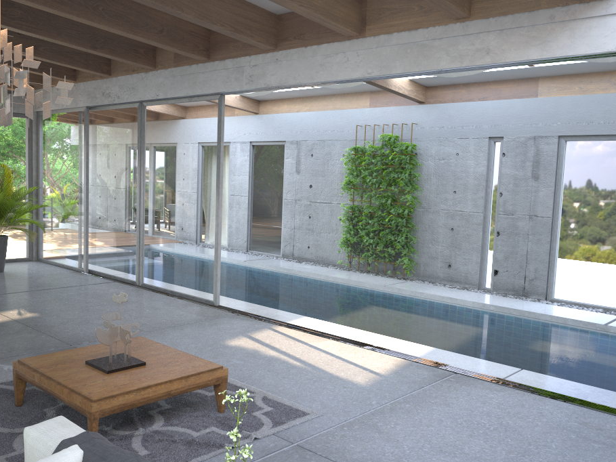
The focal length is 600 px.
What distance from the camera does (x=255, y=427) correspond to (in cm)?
407

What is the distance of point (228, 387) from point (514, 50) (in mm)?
3604

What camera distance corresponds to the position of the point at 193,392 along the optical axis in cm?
467

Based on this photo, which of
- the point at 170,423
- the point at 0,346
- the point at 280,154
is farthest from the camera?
the point at 280,154

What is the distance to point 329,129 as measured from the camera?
1184cm

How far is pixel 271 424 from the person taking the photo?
412cm

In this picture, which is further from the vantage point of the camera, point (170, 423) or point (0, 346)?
point (0, 346)

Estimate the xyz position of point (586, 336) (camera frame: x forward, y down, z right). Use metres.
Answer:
(7.30, 1.28, 3.39)

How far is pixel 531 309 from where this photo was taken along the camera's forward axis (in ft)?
27.5

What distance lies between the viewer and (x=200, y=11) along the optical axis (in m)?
5.94

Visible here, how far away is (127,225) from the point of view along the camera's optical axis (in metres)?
9.24

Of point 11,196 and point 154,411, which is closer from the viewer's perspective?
point 154,411

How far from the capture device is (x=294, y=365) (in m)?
5.49

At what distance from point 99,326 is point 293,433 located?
3.42 m

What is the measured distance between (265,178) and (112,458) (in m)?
10.9

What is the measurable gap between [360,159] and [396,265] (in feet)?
6.81

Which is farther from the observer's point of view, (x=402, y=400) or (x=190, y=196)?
(x=190, y=196)

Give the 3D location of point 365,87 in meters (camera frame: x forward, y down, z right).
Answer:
(10.93, -2.61, 1.04)

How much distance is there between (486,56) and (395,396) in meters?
2.94

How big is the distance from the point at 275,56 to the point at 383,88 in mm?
3326

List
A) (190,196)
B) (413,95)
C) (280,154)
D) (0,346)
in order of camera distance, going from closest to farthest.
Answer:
(0,346)
(190,196)
(413,95)
(280,154)

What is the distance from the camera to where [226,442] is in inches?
150

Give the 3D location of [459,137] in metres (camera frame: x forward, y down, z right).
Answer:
(9.98, -1.55, 2.50)
